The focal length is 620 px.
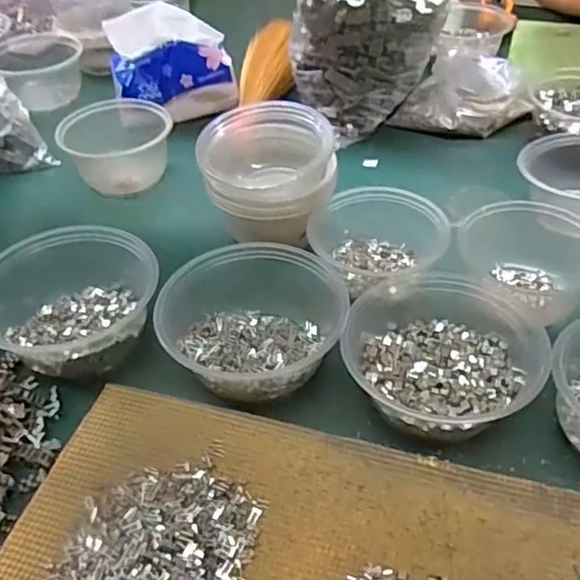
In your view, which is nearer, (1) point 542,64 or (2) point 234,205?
(2) point 234,205

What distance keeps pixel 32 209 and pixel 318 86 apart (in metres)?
0.34

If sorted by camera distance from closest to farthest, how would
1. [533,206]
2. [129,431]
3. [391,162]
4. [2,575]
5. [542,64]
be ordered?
[2,575], [129,431], [533,206], [391,162], [542,64]

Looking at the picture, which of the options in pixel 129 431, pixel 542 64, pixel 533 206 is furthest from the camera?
pixel 542 64

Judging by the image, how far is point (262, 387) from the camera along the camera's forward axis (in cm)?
42.6

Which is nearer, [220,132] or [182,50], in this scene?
[220,132]

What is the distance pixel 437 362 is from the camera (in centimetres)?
43.4

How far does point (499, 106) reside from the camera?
691mm

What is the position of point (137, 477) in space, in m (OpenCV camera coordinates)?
(-0.098, 0.121, 0.398)

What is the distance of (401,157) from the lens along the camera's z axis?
27.14 inches

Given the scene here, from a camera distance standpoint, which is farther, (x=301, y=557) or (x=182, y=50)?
(x=182, y=50)

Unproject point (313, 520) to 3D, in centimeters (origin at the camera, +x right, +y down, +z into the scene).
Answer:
(1.5, 14.2, 37.6)

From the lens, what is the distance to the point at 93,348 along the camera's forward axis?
0.45 meters

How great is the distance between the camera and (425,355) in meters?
0.44

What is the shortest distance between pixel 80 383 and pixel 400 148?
0.43m

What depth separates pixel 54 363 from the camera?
1.458 feet

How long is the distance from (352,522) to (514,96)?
514mm

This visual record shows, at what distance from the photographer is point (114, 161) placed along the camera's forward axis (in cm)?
63.7

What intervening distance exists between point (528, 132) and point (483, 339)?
34.9cm

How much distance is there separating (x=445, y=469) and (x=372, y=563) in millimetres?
82

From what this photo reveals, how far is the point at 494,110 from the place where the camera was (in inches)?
27.23

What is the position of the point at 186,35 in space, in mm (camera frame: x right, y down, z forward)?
(-118, -291, 716)

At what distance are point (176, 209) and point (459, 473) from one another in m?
0.41
